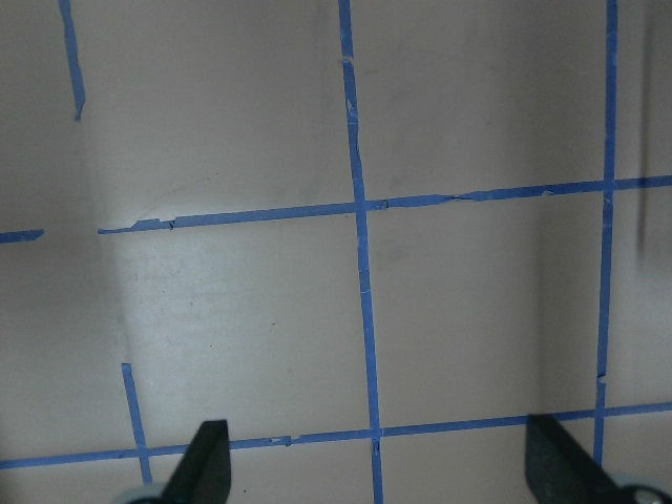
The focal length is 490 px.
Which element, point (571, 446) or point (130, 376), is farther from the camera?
point (130, 376)

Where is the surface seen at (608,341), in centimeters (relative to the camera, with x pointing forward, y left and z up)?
(50.0, -27.7, -9.2)

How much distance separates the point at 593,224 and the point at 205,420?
1.438 ft

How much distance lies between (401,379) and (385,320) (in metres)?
0.066

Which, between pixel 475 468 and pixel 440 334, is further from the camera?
pixel 475 468

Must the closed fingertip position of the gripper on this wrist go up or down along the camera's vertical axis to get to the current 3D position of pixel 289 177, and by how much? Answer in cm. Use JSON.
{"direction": "up", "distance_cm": 12.7}

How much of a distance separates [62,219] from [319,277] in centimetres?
25.0

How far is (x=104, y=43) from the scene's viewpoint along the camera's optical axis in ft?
1.414

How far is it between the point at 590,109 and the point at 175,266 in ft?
1.372

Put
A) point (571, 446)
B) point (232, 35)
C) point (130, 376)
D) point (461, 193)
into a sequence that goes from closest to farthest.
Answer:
point (571, 446) < point (232, 35) < point (461, 193) < point (130, 376)

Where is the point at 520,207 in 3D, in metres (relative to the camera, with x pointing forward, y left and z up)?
(0.469, -0.175, 0.043)

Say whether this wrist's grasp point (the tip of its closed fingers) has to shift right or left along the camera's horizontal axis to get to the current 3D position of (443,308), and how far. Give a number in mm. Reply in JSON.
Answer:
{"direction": "right", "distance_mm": 94}

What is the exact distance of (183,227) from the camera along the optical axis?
46.6cm

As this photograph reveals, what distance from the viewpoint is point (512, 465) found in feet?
1.731

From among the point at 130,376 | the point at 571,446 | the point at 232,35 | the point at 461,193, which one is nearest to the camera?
the point at 571,446

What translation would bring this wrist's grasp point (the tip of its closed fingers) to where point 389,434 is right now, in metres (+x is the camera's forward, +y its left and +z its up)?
(0.357, -0.042, -0.135)

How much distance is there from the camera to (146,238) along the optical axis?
0.468m

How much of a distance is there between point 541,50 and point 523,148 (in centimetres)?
8.7

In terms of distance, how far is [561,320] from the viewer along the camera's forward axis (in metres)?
0.494

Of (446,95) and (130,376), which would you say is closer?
(446,95)

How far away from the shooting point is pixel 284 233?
0.470 m

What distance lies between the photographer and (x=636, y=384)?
0.511m

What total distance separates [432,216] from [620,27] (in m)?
0.237

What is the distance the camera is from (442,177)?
0.462m

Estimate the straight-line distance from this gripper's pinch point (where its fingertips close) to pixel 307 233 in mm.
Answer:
322

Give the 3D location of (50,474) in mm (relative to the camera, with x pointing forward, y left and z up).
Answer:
(518, 307, -237)

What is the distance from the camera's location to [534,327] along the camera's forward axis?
0.495 m
